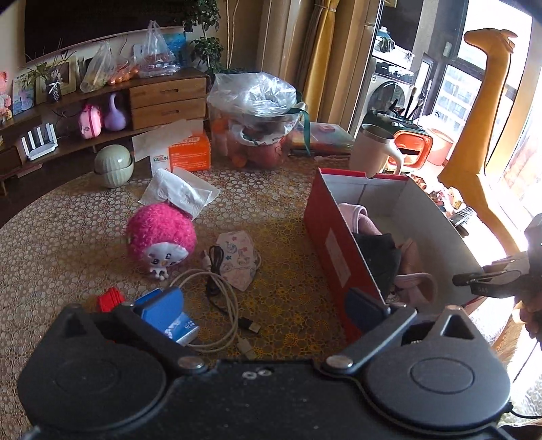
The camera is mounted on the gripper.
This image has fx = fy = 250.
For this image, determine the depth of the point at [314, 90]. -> approx. 154.7 centimeters
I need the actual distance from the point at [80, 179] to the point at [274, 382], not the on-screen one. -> approx. 63.6 centimeters
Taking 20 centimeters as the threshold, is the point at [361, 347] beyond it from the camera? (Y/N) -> N
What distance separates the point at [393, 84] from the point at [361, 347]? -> approx. 227.8 centimeters
